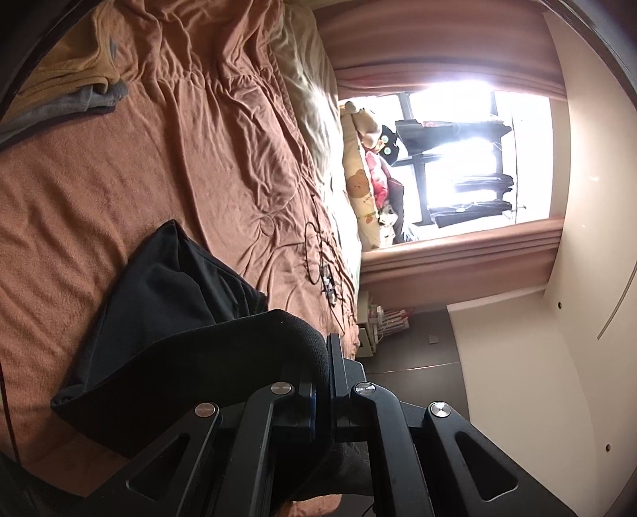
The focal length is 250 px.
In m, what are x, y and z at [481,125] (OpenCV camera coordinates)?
(1.281, -1.206, 1.365)

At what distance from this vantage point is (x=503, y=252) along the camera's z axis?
160.9 cm

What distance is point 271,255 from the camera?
1.858 feet

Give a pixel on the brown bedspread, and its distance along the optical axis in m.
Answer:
(119,191), 0.204 m

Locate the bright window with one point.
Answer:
(469, 159)

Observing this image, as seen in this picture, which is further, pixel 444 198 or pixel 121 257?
pixel 444 198

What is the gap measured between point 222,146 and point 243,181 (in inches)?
3.82

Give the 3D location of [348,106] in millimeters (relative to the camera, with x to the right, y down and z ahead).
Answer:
(175, -1053, 1244)

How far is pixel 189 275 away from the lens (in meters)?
0.306

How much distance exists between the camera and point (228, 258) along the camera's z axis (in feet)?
1.363

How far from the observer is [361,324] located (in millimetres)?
1828

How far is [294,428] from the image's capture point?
0.065 m

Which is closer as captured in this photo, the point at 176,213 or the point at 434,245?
the point at 176,213

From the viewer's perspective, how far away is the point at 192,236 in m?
0.331

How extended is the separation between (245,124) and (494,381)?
2172 millimetres

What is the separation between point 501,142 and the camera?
4.896ft

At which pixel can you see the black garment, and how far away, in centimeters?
(171, 318), 25.6 centimeters

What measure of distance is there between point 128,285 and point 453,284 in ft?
7.301

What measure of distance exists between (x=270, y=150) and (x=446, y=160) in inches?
73.40

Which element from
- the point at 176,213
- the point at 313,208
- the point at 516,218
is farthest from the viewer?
the point at 516,218
